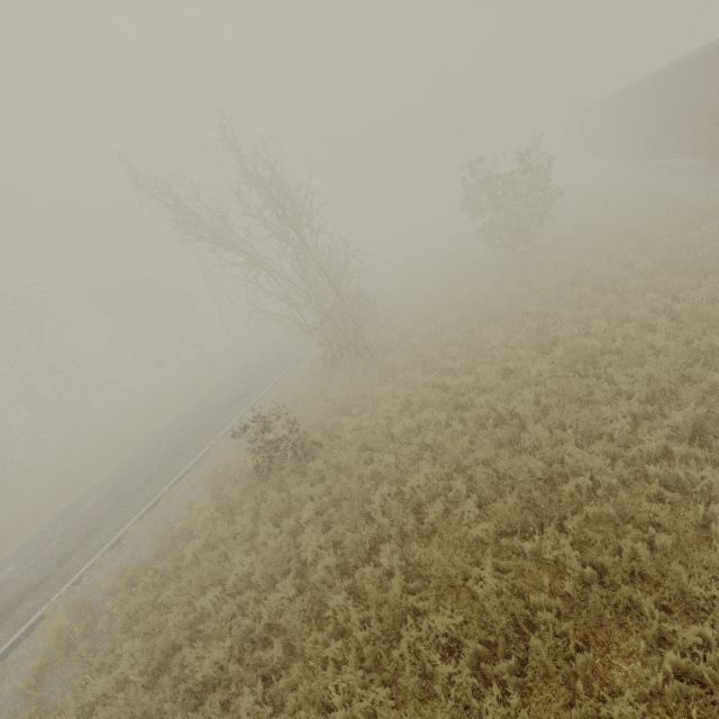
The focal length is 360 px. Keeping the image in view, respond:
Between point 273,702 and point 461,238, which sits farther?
point 461,238

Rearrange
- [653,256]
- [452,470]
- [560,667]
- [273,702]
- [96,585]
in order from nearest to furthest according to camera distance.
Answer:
[560,667] < [273,702] < [452,470] < [96,585] < [653,256]

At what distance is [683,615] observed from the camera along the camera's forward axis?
4.29 meters

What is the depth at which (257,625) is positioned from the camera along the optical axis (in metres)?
6.57

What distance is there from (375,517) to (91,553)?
1014 cm

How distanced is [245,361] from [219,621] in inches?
873

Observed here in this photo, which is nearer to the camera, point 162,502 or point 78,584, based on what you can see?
point 78,584

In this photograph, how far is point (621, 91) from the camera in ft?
70.8

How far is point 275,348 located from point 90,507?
1407cm

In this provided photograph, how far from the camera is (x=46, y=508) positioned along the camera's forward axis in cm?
1767

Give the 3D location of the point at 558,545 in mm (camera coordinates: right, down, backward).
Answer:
(3025, 2820, -5453)

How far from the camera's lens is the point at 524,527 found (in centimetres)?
609

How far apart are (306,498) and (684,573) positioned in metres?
7.24

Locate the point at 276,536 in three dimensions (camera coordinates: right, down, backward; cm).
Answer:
(-200, 429, -871)

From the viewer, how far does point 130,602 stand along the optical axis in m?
7.90

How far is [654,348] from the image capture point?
8.65m

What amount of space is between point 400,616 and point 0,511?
26.5 metres

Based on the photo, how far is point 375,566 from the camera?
22.2ft

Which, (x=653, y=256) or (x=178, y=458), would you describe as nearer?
(x=653, y=256)

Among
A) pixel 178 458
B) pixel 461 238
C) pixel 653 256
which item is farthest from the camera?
pixel 461 238

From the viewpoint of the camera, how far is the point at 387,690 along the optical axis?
4.59 m
